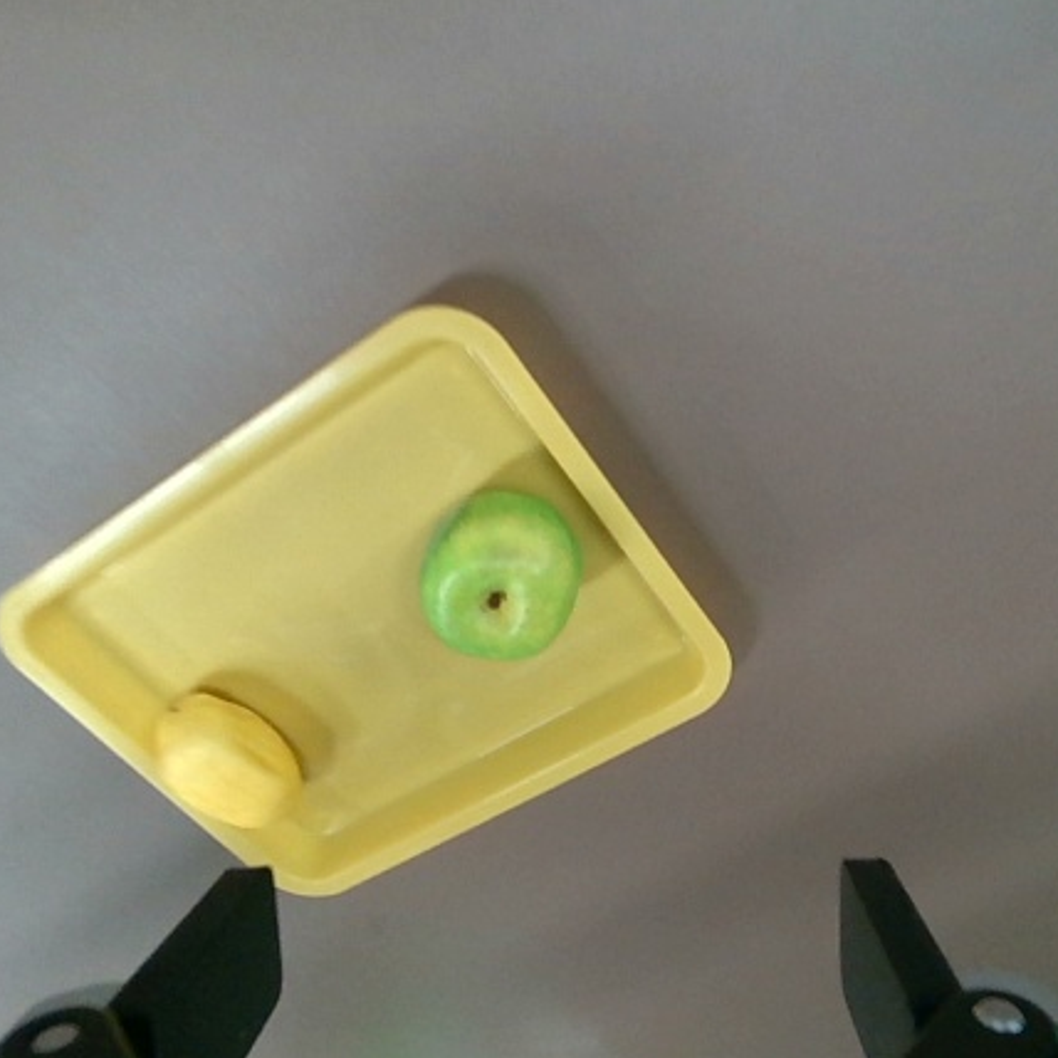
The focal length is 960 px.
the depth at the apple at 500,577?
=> 0.440 metres
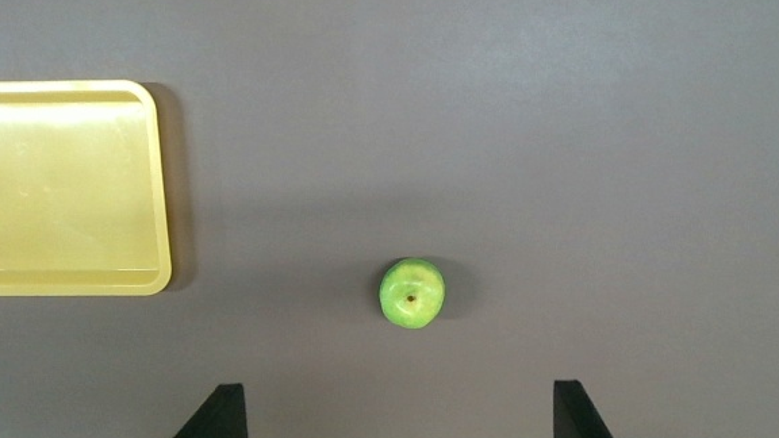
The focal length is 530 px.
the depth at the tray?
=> 0.655 metres
